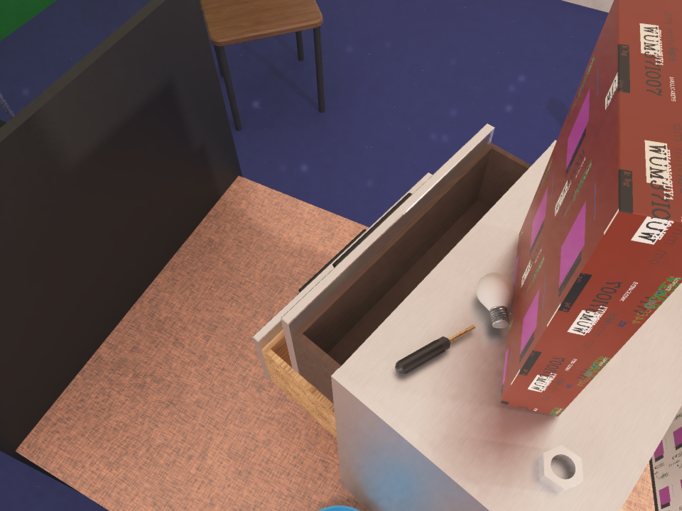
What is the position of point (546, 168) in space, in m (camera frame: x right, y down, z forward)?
(0.197, -0.083, 0.547)

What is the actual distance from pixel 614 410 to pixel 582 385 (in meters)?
0.10

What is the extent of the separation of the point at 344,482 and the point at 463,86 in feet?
7.05

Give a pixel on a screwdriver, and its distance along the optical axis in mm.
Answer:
(427, 353), 549 mm

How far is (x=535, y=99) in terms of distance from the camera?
258.1cm

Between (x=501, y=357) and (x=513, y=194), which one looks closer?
(x=501, y=357)

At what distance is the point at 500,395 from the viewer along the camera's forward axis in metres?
0.54

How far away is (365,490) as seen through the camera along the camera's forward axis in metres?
0.83

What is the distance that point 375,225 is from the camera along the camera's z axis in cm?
74.9

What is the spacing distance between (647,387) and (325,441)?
577 mm

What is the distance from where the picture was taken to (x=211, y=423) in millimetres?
1003

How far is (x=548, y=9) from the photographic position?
2.96m

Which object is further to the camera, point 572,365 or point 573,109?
point 573,109

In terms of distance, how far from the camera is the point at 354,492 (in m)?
0.90

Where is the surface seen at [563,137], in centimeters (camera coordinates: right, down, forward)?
(19.2, -10.3, 49.5)

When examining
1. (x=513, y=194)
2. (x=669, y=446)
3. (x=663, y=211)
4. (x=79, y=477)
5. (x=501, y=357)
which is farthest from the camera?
(x=79, y=477)

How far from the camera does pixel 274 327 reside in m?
0.77

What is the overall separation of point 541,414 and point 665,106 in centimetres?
30.4
